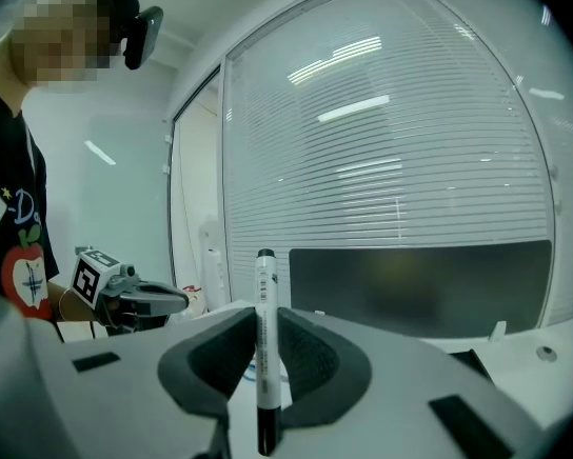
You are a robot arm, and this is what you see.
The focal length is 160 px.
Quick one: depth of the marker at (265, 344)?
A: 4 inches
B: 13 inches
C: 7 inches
A
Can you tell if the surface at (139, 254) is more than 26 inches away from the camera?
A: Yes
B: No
A
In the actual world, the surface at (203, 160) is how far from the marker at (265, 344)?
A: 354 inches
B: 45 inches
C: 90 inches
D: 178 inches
C
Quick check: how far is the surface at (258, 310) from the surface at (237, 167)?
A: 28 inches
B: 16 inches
A
